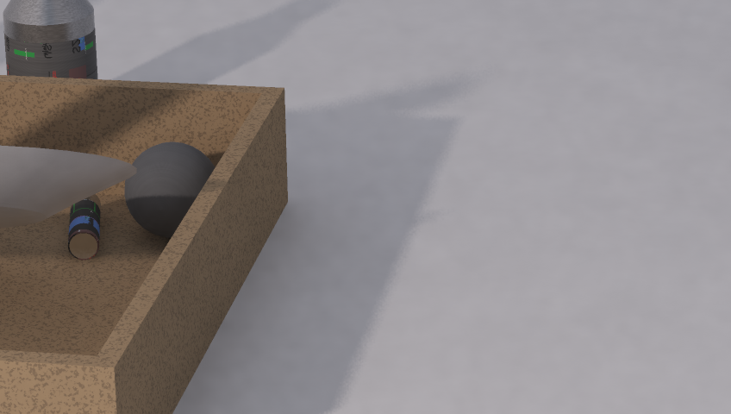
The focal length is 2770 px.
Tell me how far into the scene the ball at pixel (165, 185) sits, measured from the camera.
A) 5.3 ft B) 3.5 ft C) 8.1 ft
A) 5.3 ft
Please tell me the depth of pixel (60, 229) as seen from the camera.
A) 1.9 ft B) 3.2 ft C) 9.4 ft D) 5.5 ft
D) 5.5 ft
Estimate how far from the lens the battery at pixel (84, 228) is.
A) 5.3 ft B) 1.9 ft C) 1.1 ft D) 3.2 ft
A) 5.3 ft
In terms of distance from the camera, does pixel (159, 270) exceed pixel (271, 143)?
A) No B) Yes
A) No
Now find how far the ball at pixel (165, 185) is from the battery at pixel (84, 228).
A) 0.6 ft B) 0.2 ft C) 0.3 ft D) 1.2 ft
B) 0.2 ft
